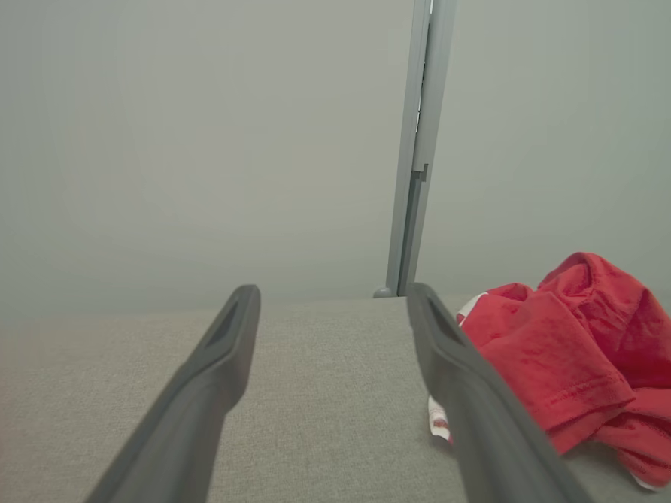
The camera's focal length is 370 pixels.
In the real scene, the point at column 567, row 209 and the point at column 419, row 138 are separated by 39.4 centimetres, point to point.
Between the point at column 535, row 138 and the point at column 201, row 2, the one closer to the camera is the point at column 201, row 2.
The range from the camera to the point at column 7, row 162 is 56.9 centimetres.
Measured from the camera, the point at column 476, row 22 is 64.7 centimetres away.
The camera is separated from the point at column 331, row 70 by 62.5 centimetres.
The camera is separated from the point at column 567, row 209 by 81.8 centimetres.
